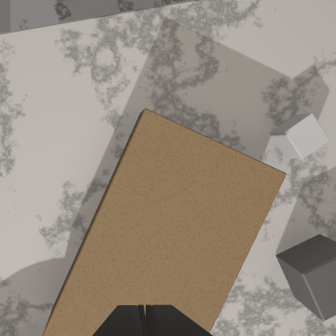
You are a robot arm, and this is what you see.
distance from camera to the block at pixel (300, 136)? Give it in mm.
About 262 millimetres
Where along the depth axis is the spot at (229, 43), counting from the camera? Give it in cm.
About 27 centimetres
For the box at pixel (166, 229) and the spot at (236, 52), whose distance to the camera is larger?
The spot at (236, 52)
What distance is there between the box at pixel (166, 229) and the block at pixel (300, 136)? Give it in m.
About 0.12 metres
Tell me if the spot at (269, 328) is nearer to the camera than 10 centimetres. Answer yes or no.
No
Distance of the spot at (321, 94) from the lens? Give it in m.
About 0.29 metres
